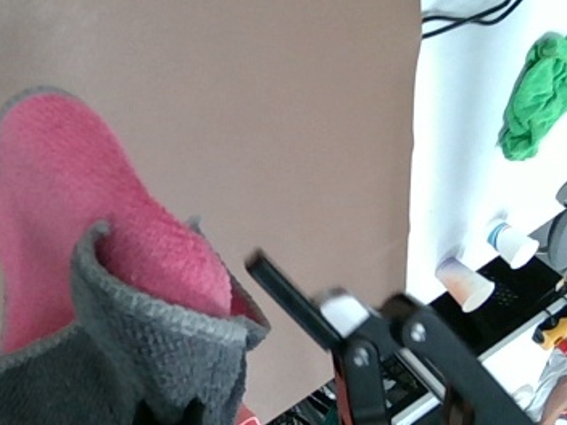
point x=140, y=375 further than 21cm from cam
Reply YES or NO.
NO

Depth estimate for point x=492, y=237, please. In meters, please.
I'd estimate 1.269m.

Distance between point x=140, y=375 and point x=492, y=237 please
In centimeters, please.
Best guess: 121.1cm.

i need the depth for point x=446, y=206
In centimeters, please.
Around 110.1cm.

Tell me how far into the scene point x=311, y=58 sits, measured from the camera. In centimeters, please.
It's 68.5cm away.

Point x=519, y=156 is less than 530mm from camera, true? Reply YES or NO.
NO

